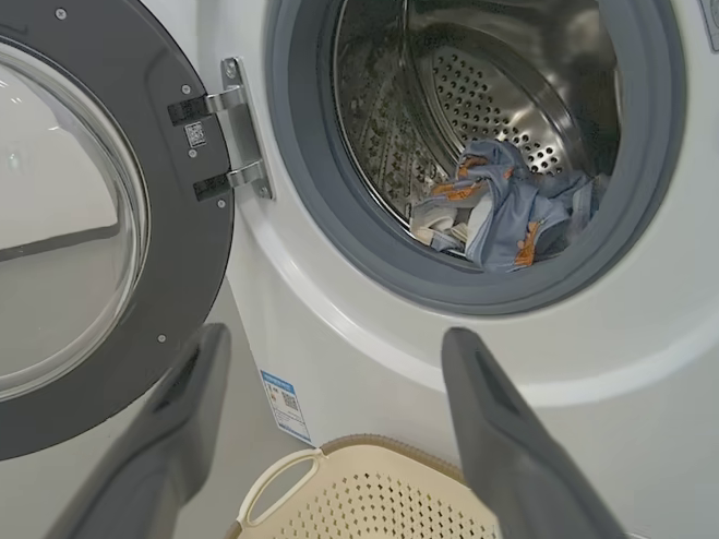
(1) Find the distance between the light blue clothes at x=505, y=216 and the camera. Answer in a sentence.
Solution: Its depth is about 481 mm.
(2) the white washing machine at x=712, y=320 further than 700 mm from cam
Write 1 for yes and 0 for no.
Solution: 0
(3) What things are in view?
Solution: A white washing machine with an open round door, blue and orange fabric in its drum, a cream basket with holes, a blue and white label, and two grey gripper fingers.
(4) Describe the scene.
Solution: A gripper's two grey fingers point toward a front-loading white washing machine whose door is swung open to the left. Some blue fabric with orange patches lies at the bottom of the metal drum. A cream basket with small holes sits below the opening.
